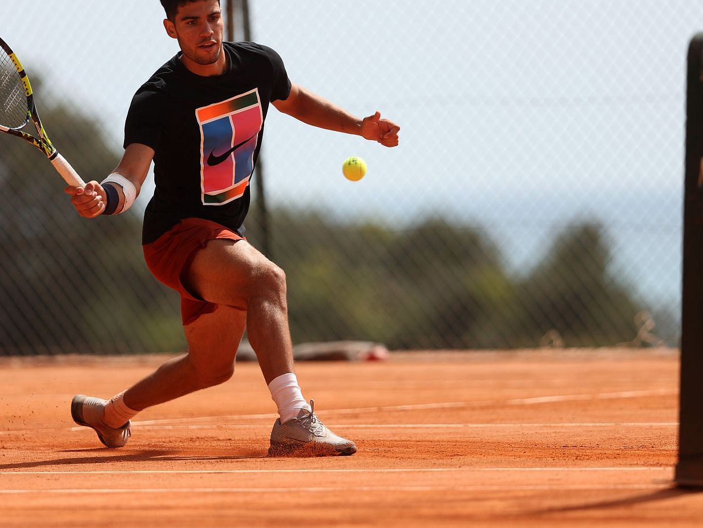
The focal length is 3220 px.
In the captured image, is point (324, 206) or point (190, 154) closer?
point (190, 154)

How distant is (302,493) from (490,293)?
24.7 m

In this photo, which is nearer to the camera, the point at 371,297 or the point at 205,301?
the point at 205,301

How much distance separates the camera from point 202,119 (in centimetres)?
1132

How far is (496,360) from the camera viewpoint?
945 inches

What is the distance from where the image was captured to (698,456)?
8.15m

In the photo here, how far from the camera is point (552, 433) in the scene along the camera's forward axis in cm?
1212

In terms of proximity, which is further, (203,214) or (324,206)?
(324,206)

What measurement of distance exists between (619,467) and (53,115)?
81.4ft

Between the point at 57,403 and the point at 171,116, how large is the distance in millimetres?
6143

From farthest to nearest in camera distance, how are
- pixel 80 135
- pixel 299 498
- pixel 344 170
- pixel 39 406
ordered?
pixel 80 135 > pixel 39 406 > pixel 344 170 > pixel 299 498

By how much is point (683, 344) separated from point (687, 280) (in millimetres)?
183

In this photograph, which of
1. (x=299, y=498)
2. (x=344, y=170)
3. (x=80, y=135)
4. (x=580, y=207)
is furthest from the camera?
(x=80, y=135)

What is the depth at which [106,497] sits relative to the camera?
27.8ft

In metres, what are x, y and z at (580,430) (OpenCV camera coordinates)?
(0.88, 0.64, 12.37)

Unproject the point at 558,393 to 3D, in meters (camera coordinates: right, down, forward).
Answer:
(1.12, 0.70, 17.40)

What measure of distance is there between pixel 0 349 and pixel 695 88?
61.8 ft

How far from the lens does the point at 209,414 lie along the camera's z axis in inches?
596

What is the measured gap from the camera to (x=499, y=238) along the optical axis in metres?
27.4

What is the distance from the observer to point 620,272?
27815 mm

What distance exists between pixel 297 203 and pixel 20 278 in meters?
3.38

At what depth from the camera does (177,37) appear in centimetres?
1146

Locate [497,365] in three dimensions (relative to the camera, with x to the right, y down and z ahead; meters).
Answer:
(1.05, 0.73, 23.07)
